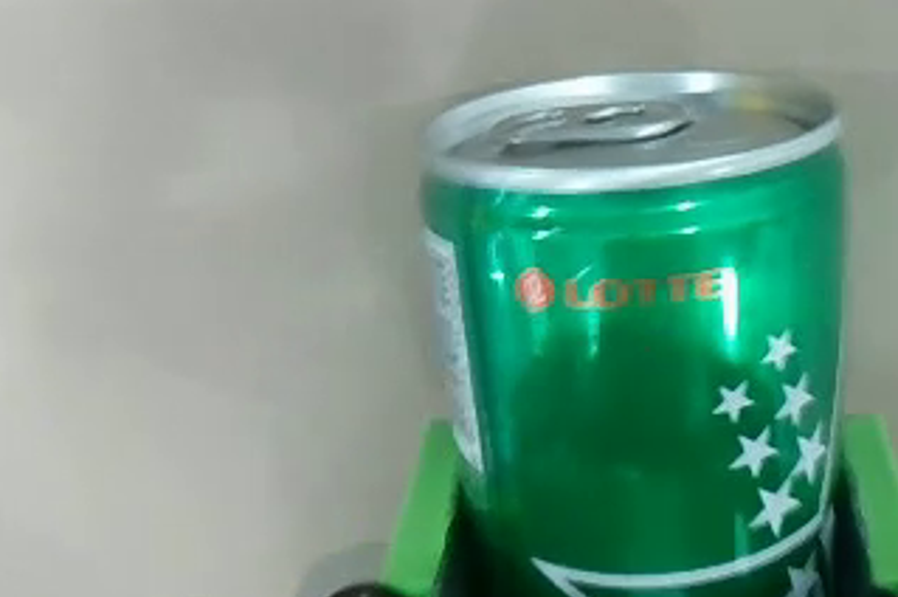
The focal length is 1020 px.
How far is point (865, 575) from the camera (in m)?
0.11
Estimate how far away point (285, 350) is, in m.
0.16
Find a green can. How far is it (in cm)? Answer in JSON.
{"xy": [634, 229], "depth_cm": 10.5}
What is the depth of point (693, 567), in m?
0.12
